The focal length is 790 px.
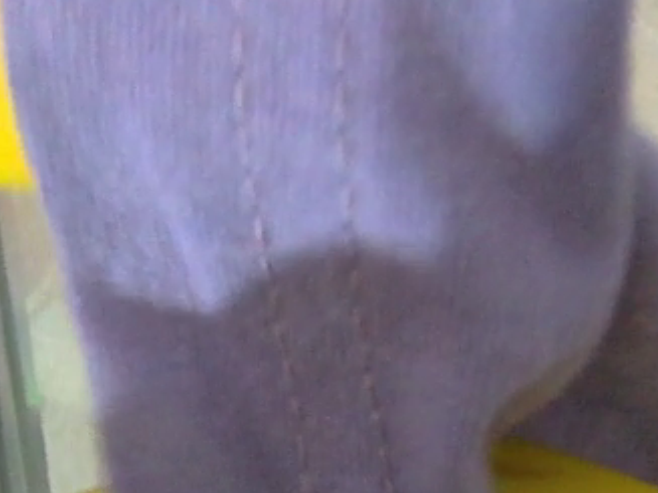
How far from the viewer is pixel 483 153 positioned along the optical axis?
55mm

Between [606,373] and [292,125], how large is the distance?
0.050 m

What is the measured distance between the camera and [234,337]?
2.24 inches

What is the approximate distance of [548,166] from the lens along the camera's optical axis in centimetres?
5.7

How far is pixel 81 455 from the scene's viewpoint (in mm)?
423

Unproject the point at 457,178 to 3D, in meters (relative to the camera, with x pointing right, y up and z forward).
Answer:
(0.009, 0.005, 0.054)

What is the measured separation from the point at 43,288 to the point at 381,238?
48.7 cm

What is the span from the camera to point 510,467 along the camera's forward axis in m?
0.081

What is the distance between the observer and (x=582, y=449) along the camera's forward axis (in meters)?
0.089

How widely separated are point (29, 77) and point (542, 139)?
35mm

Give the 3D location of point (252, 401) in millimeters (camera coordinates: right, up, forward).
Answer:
(-5, -11, 59)

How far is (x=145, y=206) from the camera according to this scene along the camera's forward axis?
54 mm

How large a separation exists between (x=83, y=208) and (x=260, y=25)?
0.058ft

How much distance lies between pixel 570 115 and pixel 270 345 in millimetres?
27

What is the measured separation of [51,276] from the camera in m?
0.510

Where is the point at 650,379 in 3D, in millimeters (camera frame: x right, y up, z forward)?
(34, -14, 84)

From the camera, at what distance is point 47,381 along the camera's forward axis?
460 mm

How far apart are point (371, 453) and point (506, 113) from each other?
2.7cm
